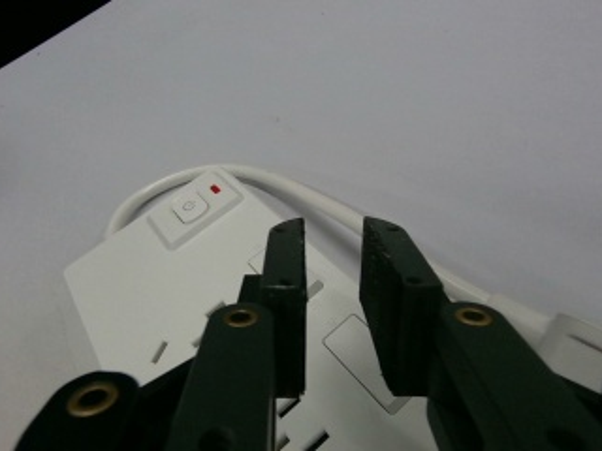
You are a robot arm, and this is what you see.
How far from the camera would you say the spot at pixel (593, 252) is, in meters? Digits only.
0.150
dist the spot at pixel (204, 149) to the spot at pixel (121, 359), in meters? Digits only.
0.144
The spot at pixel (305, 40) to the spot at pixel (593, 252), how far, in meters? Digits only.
0.244
